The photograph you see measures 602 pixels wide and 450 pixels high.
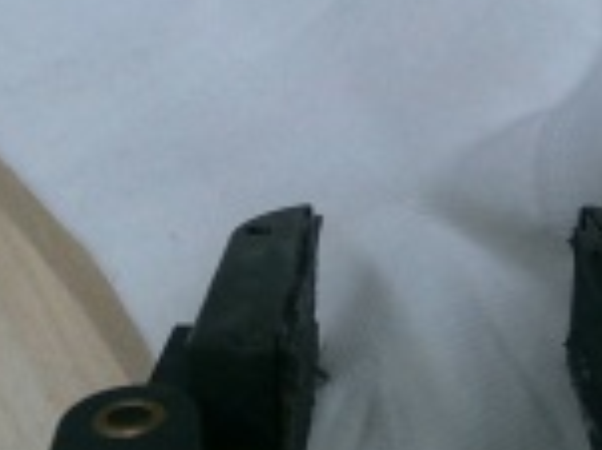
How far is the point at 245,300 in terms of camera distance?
0.242ft

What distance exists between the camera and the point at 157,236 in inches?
4.52

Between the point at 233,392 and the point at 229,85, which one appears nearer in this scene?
the point at 233,392

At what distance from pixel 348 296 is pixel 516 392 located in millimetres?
22

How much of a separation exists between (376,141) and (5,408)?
0.206 feet

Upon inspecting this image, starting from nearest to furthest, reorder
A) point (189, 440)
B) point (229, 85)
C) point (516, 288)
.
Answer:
1. point (189, 440)
2. point (516, 288)
3. point (229, 85)

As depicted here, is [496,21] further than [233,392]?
Yes

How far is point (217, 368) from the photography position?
67mm

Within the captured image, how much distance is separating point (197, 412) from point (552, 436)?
43mm

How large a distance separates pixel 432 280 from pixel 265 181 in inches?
1.10

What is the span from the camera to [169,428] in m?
0.06

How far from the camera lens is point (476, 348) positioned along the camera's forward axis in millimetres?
94

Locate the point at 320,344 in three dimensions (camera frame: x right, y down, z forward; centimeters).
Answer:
(0.2, 1.4, 10.0)

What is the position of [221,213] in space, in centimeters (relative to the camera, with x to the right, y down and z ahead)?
(-1.0, -0.2, 11.3)

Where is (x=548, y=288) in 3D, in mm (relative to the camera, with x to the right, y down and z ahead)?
(29, 7, 98)

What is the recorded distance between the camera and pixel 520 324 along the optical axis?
0.314ft

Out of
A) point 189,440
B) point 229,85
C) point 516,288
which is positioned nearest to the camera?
point 189,440

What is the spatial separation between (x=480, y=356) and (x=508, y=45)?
0.04 meters

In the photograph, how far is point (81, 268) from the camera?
0.13 m

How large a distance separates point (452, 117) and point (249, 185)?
0.03 metres

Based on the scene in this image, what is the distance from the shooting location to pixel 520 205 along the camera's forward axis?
0.327 feet

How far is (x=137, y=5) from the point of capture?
0.14 metres
